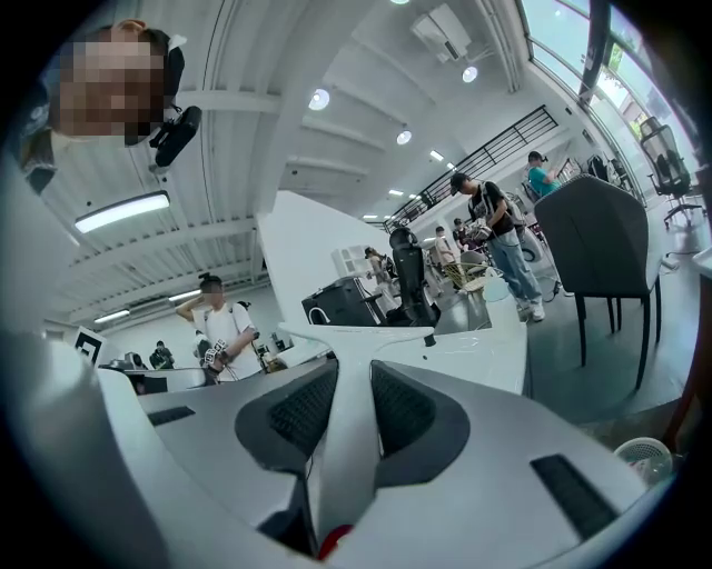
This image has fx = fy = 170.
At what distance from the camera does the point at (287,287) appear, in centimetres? 206.4 centimetres
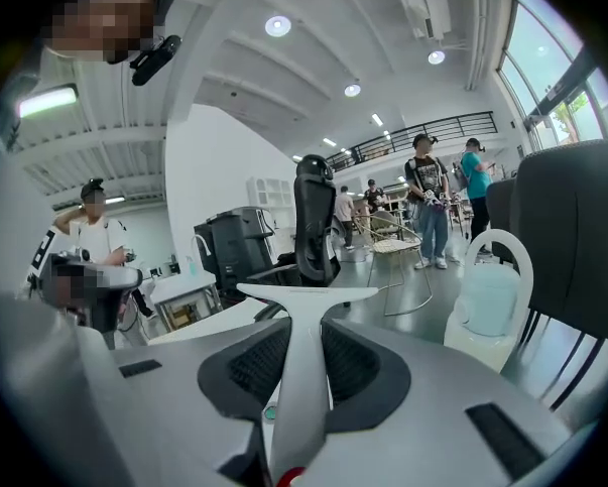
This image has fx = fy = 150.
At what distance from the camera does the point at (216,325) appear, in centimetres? 41.8 centimetres
